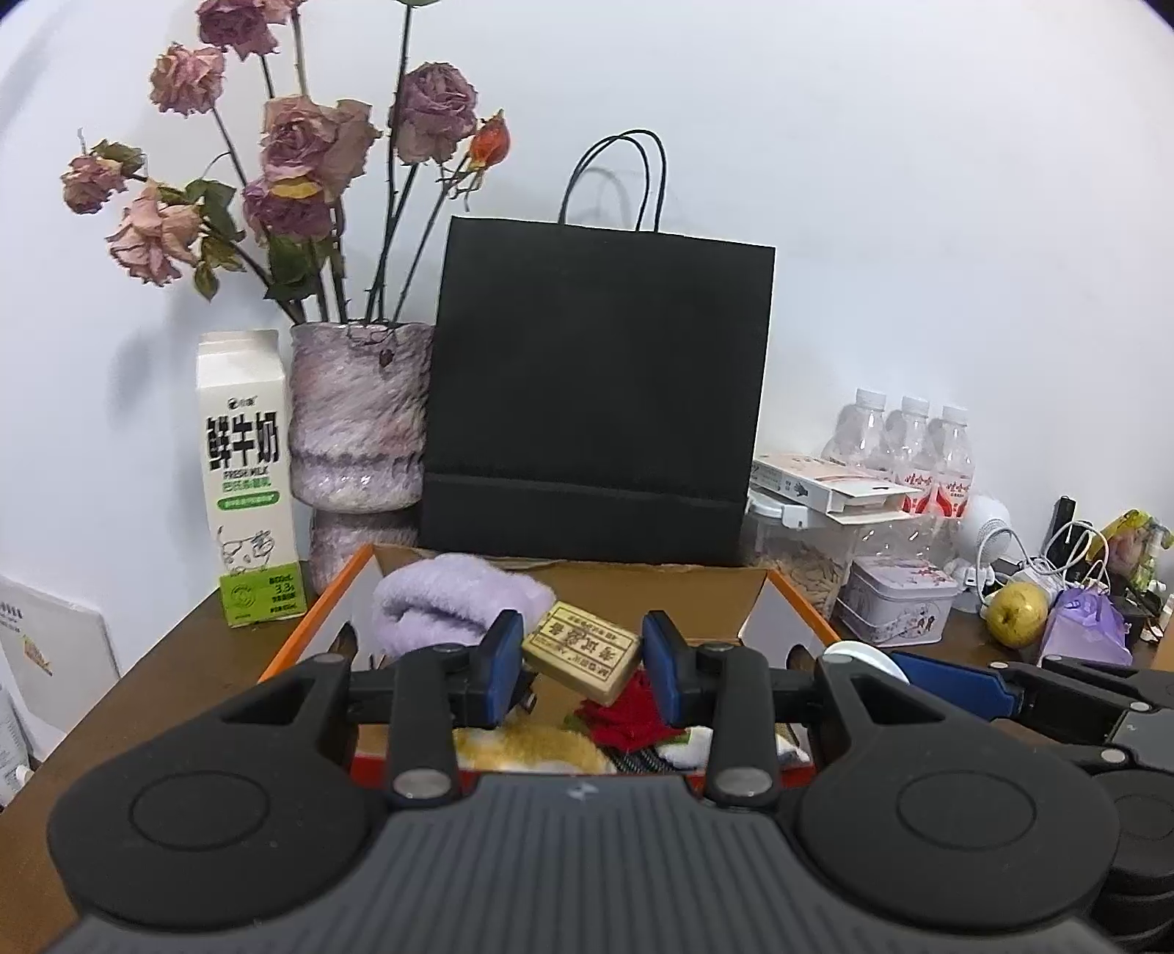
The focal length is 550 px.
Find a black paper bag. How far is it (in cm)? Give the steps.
Pixel: (593, 398)
Endpoints: (581, 558), (610, 229)
Apparent size = sqrt((610 - 581)^2 + (558 - 229)^2) = 330 px
Actual size ≈ 25.2 cm
Distance = focal length * actual size / apparent size = 550 * 25.2 / 330 = 42.0 cm
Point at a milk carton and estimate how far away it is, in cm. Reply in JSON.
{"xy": [238, 365], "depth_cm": 34.3}
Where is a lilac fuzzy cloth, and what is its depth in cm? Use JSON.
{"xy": [450, 597], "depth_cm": 22.2}
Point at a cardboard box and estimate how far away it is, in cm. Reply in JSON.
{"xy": [715, 604], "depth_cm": 42.9}
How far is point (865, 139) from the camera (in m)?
0.441
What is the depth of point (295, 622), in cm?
39.8
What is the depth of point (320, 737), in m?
0.068
